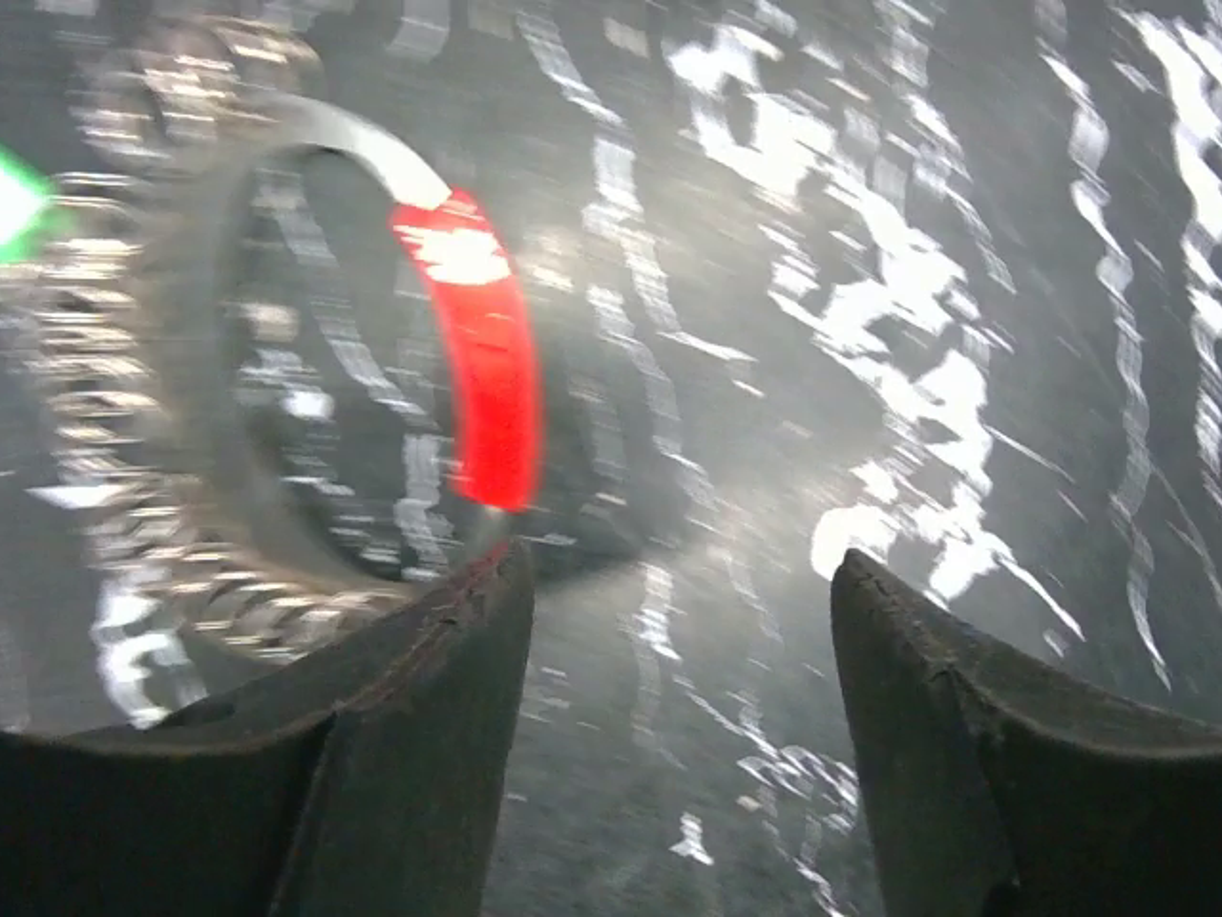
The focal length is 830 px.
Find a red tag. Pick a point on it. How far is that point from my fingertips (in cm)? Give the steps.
Where the fingertips would meet: pixel (678, 565), depth ≈ 14.9 cm
Red tag: pixel (451, 243), depth ≈ 20.6 cm
Ahead = object depth − fingertip depth = 20.6 − 14.9 = 5.7 cm
Right of the fingertips ≈ -5.8 cm
Down from the fingertips ≈ -7.3 cm
Total distance = √(ahead² + right² + down²) = √(5.7² + (-5.8)² + (-7.3)²) = 10.9 cm
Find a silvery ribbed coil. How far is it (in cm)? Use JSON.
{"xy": [168, 90], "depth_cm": 18.9}
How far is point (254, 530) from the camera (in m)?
0.206
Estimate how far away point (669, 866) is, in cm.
24.2
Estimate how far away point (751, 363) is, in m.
0.224
